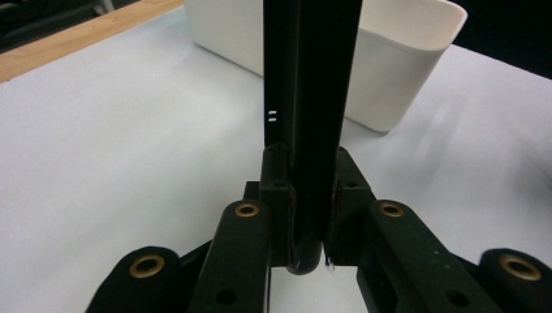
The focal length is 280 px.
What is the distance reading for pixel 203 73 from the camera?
31.8cm

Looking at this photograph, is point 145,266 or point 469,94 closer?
point 145,266

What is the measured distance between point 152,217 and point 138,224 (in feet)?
0.035

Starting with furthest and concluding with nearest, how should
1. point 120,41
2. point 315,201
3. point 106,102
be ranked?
point 120,41 > point 106,102 > point 315,201

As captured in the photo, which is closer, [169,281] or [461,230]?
[169,281]

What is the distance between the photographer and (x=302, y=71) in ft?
0.199

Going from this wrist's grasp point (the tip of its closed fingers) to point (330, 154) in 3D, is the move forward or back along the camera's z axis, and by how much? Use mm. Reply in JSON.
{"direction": "back", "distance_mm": 39}

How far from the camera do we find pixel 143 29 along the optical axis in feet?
1.217

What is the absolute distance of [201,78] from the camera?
1.025ft

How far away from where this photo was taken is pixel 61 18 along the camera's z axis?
153.4 centimetres

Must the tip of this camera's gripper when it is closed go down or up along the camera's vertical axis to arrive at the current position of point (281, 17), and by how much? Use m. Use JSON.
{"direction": "up", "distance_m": 0.054}

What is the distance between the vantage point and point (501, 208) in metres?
0.232

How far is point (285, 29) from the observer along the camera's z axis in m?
0.106

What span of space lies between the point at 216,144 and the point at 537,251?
0.267 meters

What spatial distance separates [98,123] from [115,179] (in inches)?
2.83

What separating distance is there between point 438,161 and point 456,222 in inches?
2.42

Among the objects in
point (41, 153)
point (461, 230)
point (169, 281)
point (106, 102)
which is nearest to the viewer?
point (169, 281)

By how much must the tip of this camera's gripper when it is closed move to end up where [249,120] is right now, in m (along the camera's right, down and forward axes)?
(-0.036, -0.037, 0.166)

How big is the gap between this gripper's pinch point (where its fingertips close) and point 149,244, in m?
0.143

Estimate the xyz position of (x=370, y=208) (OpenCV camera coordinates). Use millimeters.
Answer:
(25, 13, 74)

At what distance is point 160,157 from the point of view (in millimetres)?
244

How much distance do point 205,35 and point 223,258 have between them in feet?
1.043

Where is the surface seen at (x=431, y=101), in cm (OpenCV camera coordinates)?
(17.3, -6.2, 31.3)

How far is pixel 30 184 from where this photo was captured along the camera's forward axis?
0.721ft

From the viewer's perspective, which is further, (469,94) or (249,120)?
(469,94)

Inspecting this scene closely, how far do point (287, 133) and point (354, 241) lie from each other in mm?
64

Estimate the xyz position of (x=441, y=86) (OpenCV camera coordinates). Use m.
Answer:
(0.196, -0.083, 0.331)
